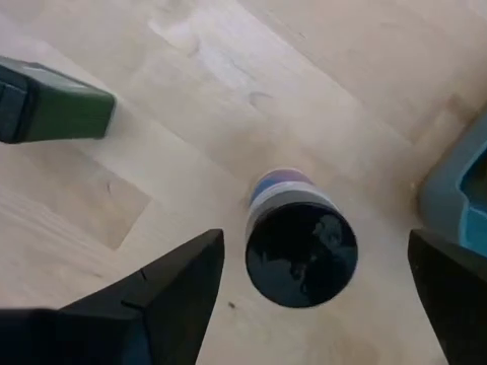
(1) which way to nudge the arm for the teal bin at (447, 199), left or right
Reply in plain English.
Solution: The teal bin at (447, 199) is positioned to the gripper's right.
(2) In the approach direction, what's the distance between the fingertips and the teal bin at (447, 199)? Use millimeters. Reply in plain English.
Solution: For the fingertips to be even with the teal bin at (447, 199), the arm must advance 79 millimeters.
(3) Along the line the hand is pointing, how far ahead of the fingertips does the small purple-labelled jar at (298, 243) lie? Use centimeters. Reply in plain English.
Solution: Along where the gripper points, the separation between its tips and the small purple-labelled jar at (298, 243) is 0.8 centimeters.
